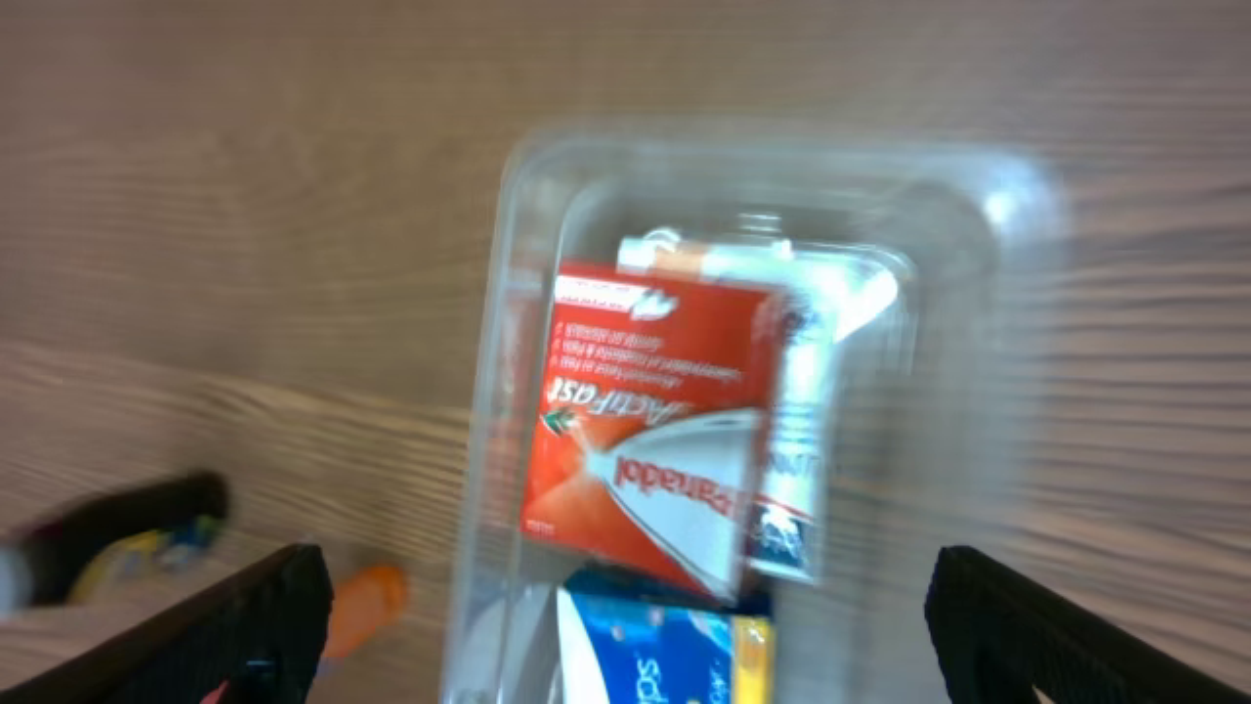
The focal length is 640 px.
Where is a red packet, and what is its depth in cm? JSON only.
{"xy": [661, 343], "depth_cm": 18.4}
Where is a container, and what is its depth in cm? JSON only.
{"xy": [949, 206], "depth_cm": 22.8}
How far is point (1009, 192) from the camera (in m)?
0.222
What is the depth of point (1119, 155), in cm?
21.3
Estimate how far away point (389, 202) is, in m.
0.290
